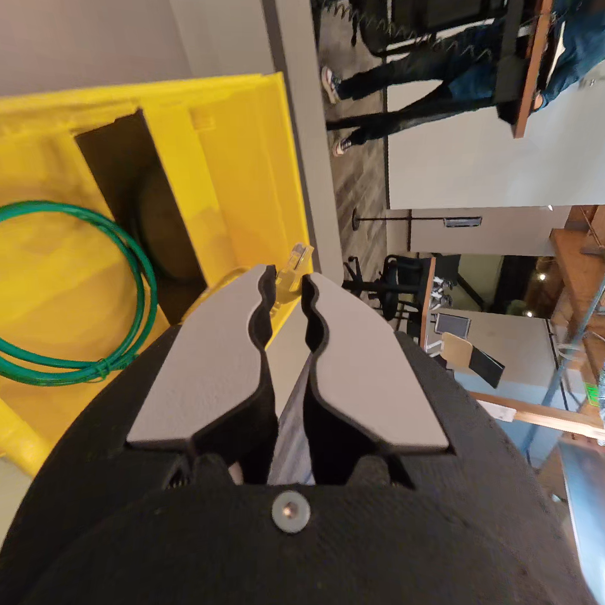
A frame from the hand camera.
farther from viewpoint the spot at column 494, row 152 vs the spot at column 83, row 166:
spot at column 494, row 152
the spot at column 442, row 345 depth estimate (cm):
265.9
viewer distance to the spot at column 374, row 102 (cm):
372.8
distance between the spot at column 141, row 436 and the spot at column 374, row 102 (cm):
447.1
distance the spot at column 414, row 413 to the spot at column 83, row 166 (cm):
26.7
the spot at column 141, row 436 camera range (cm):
6.2
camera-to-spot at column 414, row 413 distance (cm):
7.1
